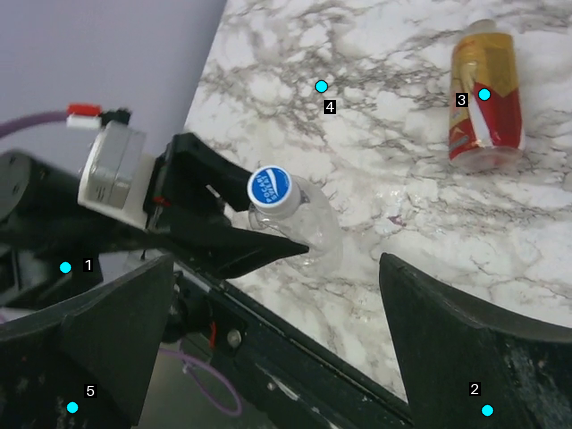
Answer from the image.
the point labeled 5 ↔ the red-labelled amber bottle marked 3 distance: 42.5 cm.
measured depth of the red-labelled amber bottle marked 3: 36.9 cm.
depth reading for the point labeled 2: 6.9 cm.
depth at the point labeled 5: 7.9 cm.
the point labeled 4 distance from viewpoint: 57.7 cm.
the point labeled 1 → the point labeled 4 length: 45.4 cm.
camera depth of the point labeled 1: 29.3 cm.
